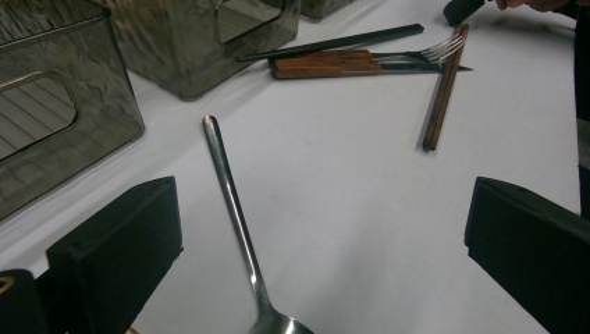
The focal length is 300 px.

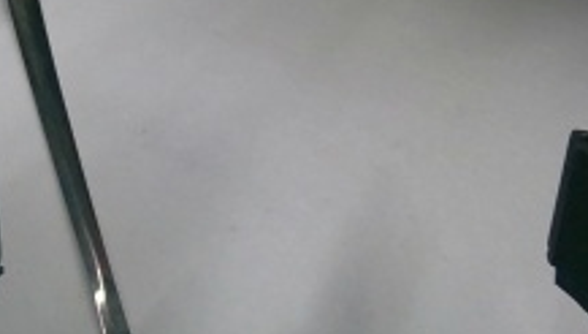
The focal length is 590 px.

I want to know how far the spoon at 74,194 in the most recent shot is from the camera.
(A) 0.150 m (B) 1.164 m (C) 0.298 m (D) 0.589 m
A
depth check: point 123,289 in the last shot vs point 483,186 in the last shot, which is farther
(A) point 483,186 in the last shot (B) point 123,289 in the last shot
A
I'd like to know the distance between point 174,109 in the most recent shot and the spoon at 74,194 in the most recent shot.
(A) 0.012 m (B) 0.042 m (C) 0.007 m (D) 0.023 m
B
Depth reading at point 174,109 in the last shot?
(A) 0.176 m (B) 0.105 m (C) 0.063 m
A
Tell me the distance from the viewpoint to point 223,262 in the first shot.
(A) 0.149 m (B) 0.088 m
A
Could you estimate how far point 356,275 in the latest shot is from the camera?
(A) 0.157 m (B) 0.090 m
A
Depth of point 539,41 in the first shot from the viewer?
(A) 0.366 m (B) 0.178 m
A
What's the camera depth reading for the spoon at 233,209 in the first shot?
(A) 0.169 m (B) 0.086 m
A
